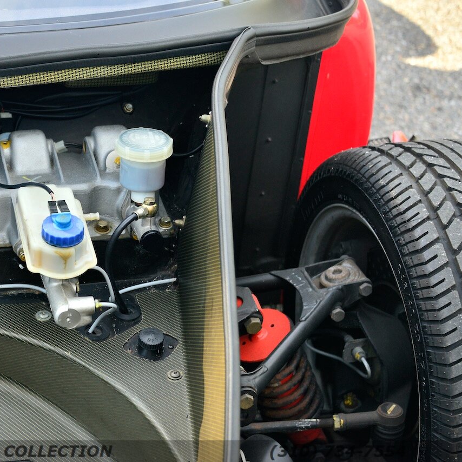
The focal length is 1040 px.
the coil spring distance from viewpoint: 124.8 cm
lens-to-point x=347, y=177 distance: 126.9 cm
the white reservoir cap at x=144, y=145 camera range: 116.0 cm
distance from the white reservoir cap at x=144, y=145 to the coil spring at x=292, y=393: 35.2 cm
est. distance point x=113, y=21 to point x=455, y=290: 49.4 cm
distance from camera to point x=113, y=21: 122.5 cm
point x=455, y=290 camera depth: 111.2 cm
